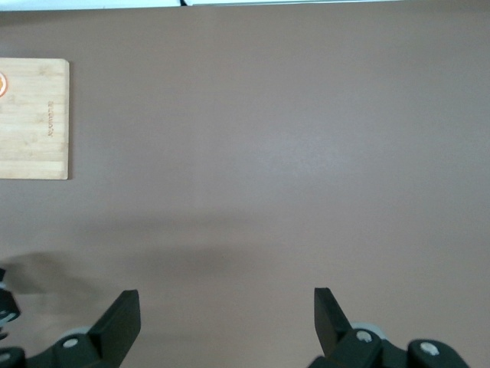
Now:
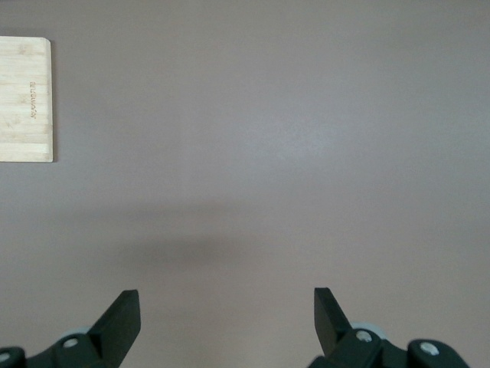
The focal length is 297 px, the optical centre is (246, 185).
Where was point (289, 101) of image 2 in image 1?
[304, 119]
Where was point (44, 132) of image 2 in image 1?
[60, 150]
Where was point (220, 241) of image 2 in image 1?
[233, 260]
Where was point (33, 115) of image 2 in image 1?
[50, 133]
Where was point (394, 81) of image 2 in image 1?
[411, 98]
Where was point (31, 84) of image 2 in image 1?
[49, 104]
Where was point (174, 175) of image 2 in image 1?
[187, 193]
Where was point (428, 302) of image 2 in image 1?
[452, 328]
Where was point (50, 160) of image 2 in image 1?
[65, 178]
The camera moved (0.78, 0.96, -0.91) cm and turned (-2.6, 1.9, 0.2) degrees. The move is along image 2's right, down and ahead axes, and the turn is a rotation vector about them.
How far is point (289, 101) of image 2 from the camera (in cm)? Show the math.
In image 1: (304, 119)
Lens distortion: small
With the camera's turn undone = (304, 119) rotated by (2.6, -1.9, -0.2) degrees = (294, 105)
Shift in x = 294 - 289 = 5 px, too small to triangulate
Estimated depth: about 59.6 cm
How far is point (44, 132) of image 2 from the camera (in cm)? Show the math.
In image 1: (60, 150)
Lens distortion: small
With the camera's turn undone = (60, 150) rotated by (2.6, -1.9, -0.2) degrees = (45, 136)
Shift in y = 136 - 132 = 4 px, too small to triangulate
Estimated depth: about 57.8 cm
